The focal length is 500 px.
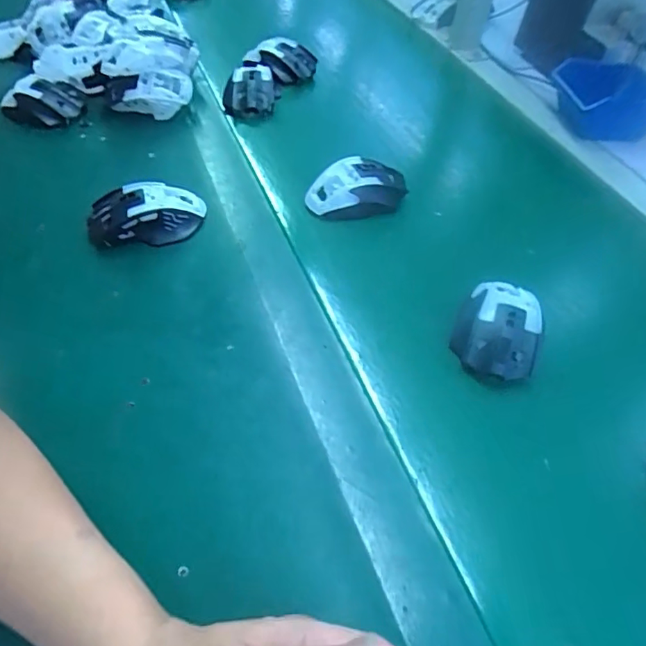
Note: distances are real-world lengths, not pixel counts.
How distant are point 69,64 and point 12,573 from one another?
62.5cm

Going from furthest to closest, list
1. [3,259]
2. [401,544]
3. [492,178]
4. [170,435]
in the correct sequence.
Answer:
[492,178] > [3,259] > [170,435] > [401,544]

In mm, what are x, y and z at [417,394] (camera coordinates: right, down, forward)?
(80, 60, 426)

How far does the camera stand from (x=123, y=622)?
0.25 meters

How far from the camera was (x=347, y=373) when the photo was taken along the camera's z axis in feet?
1.39

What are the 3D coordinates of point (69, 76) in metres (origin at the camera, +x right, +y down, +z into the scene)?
(-0.336, -0.326, 0.652)

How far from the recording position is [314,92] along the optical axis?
0.77 m

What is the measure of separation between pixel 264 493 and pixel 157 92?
0.52 metres

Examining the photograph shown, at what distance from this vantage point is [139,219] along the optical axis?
492 mm

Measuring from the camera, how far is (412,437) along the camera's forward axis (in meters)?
0.40

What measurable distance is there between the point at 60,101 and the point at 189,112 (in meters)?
0.17

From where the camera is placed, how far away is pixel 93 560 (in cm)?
27.2

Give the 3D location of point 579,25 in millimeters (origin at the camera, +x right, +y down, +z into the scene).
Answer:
(372, -432, 735)

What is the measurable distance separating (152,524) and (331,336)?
205mm

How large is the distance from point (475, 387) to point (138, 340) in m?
0.29

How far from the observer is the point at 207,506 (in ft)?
1.17

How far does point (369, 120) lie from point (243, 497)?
0.57 meters

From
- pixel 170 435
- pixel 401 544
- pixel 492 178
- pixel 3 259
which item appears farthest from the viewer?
pixel 492 178

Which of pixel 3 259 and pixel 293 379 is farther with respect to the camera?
pixel 3 259

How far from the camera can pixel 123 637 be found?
24.2 centimetres

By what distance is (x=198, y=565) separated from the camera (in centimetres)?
32.9

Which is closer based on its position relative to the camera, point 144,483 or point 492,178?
point 144,483

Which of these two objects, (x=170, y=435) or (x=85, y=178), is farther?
(x=85, y=178)
